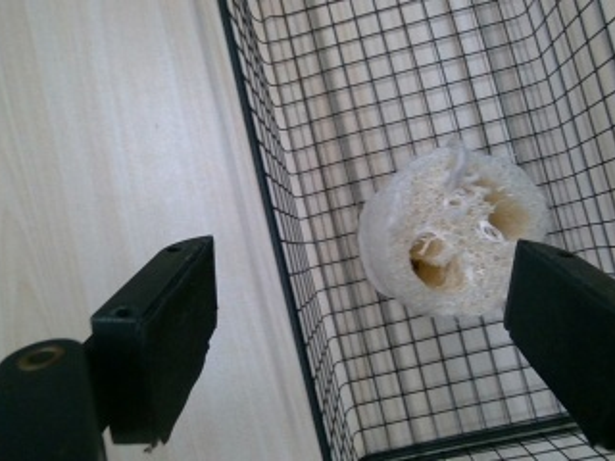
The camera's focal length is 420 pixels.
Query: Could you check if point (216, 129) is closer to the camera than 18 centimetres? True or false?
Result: False.
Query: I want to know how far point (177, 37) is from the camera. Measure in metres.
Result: About 0.247 metres.
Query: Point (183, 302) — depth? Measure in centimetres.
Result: About 7.8 centimetres.
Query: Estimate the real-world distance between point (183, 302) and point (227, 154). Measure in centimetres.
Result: About 17.3 centimetres.
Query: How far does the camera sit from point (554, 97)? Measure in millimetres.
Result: About 218 millimetres.
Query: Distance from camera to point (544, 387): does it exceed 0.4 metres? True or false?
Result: False.
